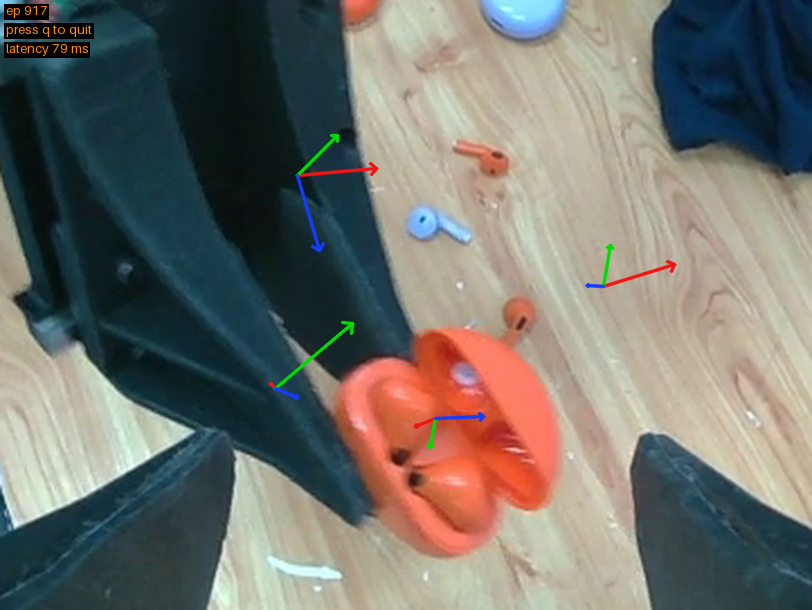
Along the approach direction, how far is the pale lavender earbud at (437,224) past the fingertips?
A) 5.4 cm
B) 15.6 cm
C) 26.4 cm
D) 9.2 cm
C)

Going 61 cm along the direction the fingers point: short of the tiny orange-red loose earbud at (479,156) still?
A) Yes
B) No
B)

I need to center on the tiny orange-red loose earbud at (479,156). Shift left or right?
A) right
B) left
A)

